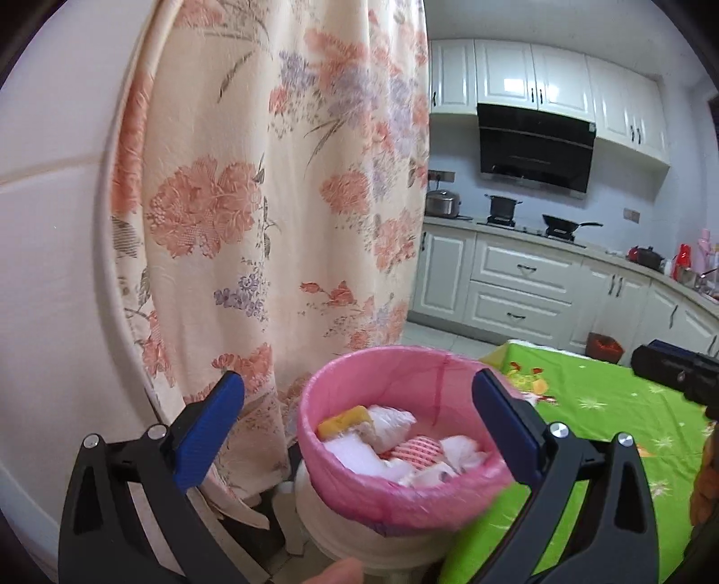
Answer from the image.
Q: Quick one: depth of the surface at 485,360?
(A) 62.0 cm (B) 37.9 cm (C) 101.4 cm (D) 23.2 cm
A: A
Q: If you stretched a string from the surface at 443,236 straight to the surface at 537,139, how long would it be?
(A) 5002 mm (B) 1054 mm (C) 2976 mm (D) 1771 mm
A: B
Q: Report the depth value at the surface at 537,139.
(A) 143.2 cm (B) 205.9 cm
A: A
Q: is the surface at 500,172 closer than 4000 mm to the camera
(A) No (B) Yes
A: B
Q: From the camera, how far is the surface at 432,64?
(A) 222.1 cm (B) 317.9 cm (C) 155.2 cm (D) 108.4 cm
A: C
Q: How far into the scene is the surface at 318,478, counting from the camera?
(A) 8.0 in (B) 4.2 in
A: A
